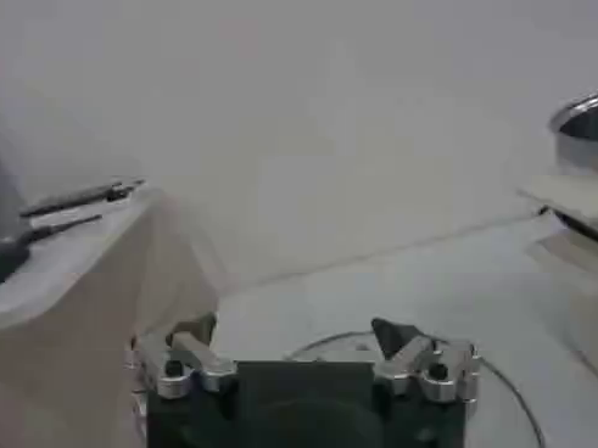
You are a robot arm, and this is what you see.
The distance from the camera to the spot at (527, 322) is 0.462 meters.
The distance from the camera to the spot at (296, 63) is 0.583 meters.
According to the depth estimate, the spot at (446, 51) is 0.581 meters from the camera.
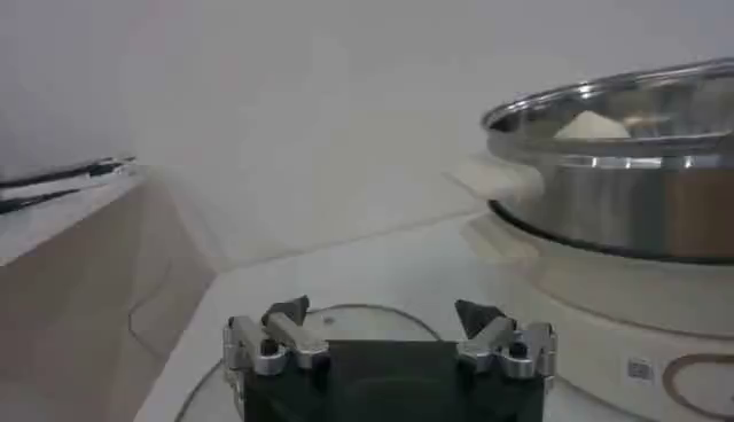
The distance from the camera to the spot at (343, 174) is 0.653 meters.
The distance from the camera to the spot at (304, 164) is 0.641 meters.
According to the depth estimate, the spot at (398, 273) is 0.563 meters from the camera.
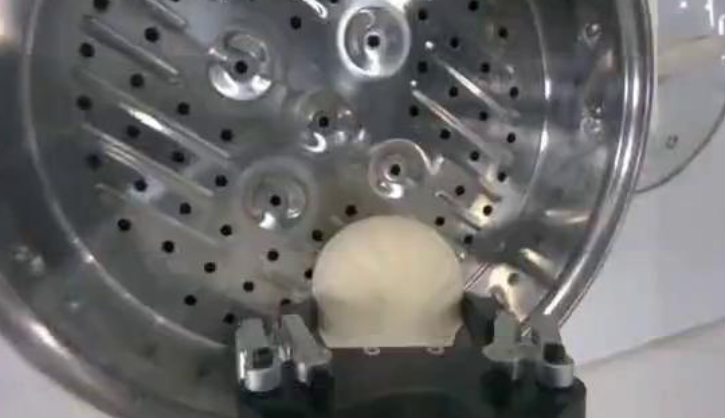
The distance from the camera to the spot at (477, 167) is 0.268 meters.
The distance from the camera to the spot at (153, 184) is 0.228 meters.
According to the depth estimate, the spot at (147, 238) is 0.231 meters from the camera.
